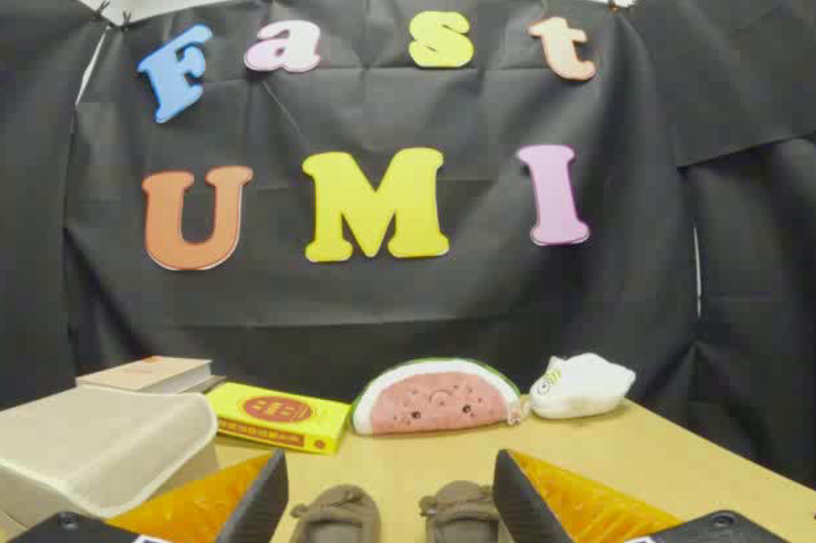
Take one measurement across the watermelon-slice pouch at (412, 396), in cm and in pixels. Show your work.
True size ≈ 28.8 cm
Edges: (355, 401), (518, 389)
Size in pixels = √((518 - 355)² + (401 - 389)²) = 163 px
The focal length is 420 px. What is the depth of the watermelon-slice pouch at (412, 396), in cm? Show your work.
Distance = focal length · true size / size in pixels = 420 · 28.8 / 163 = 74.2 cm
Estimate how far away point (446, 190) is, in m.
1.059
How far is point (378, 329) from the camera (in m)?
1.025
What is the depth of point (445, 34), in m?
1.102
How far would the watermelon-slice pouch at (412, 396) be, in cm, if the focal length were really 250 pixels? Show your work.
Distance = focal length · true size / size in pixels = 250 · 28.8 / 163 = 44.2 cm
